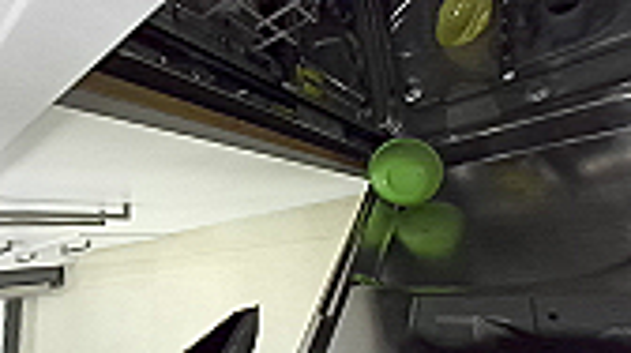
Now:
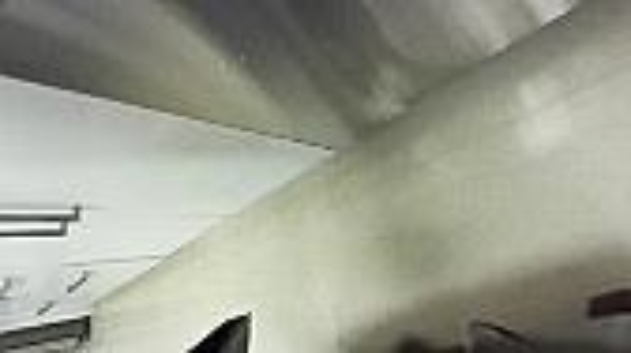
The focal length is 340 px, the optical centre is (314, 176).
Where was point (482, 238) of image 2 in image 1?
hidden
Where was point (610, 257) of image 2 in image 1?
out of view
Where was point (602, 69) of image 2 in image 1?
out of view
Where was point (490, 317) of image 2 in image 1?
out of view
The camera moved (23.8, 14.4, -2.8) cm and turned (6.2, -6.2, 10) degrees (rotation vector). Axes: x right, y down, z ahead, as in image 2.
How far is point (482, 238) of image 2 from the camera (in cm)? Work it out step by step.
Same point in image 1: hidden, so can't triangulate
Depth ≈ 69.1 cm
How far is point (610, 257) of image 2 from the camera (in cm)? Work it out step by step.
Same point in image 1: out of view, so can't triangulate
Depth ≈ 55.2 cm
